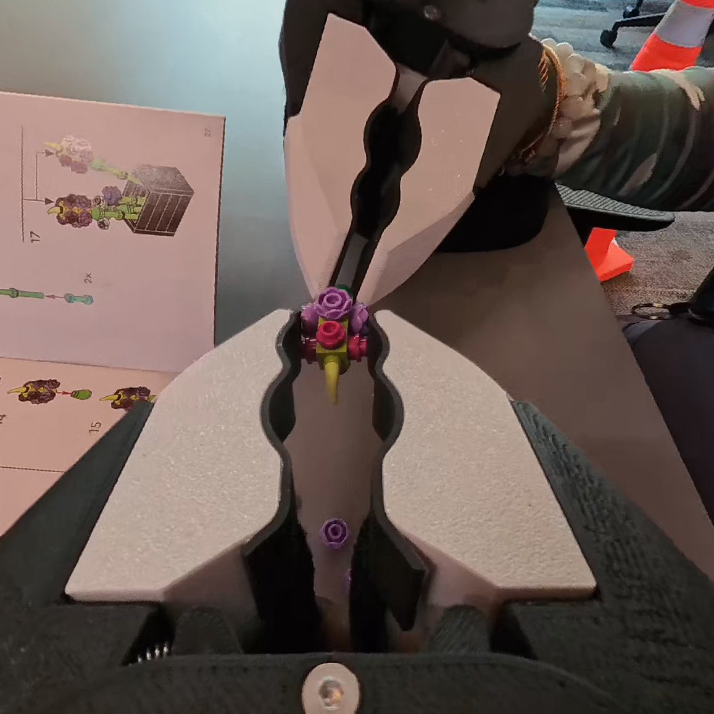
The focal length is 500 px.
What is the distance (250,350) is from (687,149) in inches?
13.41

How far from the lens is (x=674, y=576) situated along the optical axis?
6.6cm

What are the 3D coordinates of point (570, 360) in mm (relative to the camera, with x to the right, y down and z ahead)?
(96, 2, 231)

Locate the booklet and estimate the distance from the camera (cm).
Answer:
(52,223), 18.5 cm

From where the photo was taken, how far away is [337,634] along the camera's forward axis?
154 millimetres

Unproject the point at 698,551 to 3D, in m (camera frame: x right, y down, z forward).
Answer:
(0.121, 0.069, 0.183)

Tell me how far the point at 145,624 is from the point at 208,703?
15mm

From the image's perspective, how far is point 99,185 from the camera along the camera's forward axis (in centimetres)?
18.3

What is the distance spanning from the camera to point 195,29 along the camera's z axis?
0.41 metres

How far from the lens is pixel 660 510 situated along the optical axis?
0.628ft

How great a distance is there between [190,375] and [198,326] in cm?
10.3

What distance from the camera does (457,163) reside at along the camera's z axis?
0.16 metres

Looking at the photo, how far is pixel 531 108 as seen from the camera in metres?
0.18

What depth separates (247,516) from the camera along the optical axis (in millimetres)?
72
